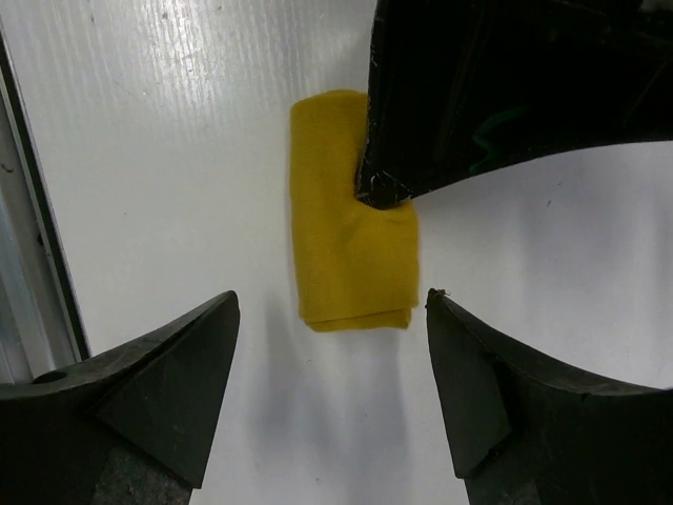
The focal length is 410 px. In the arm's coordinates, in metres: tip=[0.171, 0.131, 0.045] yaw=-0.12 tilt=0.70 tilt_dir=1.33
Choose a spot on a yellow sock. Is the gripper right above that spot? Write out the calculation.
Yellow sock: pixel (352, 253)
Spot straight below the gripper: (330, 301)
Offset right in the picture ≈ 0.008 m
Offset up in the picture ≈ 0.017 m
Picture right, in the arm's axes = (cos(yaw), sin(yaw)) = (cos(-0.12), sin(-0.12)) = (0.993, -0.120)
Picture up, in the arm's axes = (-sin(yaw), cos(yaw)) = (0.120, 0.993)
Move = offset right × picture right + offset up × picture up = 0.008 × (0.993, -0.120) + 0.017 × (0.120, 0.993) = (0.010, 0.016) m
Goal = tip + move = (0.171, 0.131) + (0.010, 0.016) = (0.181, 0.147) m
Distance to move = √(0.010² + 0.016²) = 0.019 m
Lined up (within 0.02 m)? 0.019 < 0.02, so yes
